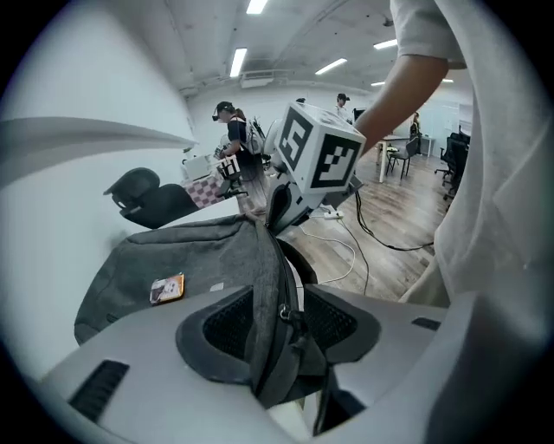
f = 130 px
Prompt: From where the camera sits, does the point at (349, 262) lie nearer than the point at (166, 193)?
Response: No

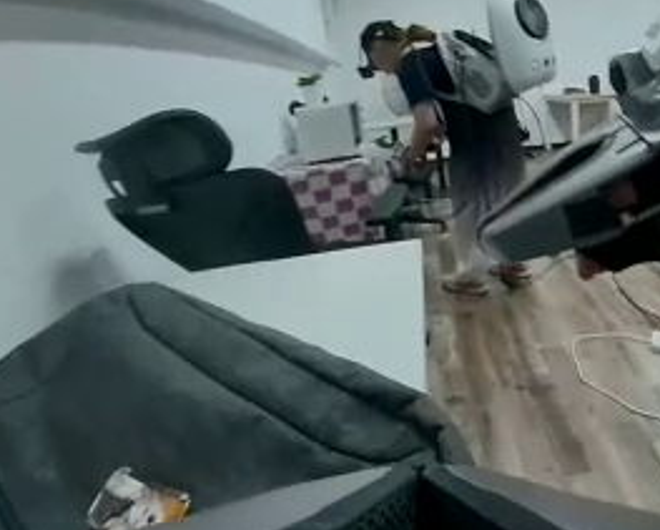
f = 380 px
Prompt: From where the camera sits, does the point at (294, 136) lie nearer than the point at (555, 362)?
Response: No

